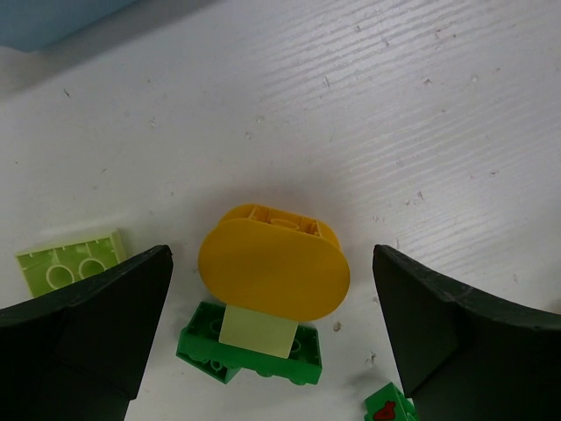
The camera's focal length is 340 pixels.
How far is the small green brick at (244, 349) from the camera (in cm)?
15.0
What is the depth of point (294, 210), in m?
0.166
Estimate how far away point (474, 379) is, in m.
0.072
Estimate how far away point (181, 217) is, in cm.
16.9
